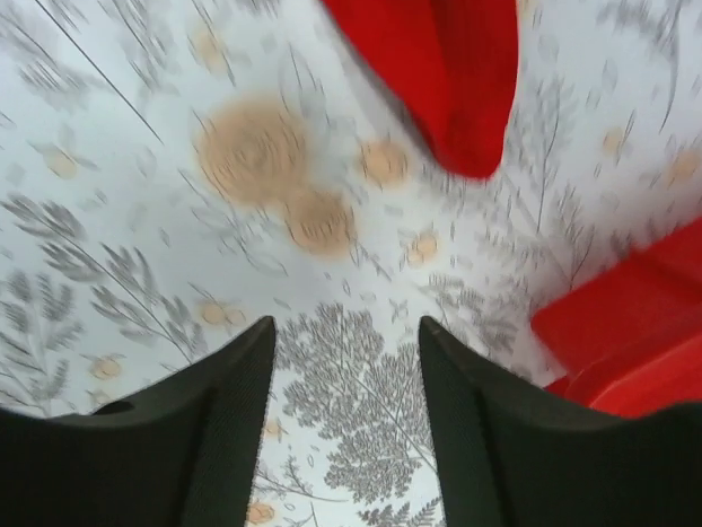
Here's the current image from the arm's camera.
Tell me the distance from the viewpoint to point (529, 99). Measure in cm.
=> 19.1
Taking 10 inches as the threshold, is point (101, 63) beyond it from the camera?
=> no
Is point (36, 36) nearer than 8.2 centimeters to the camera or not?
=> no
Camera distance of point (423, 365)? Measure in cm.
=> 14.4
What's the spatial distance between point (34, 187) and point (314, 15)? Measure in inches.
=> 5.2
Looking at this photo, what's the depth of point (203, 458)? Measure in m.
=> 0.079
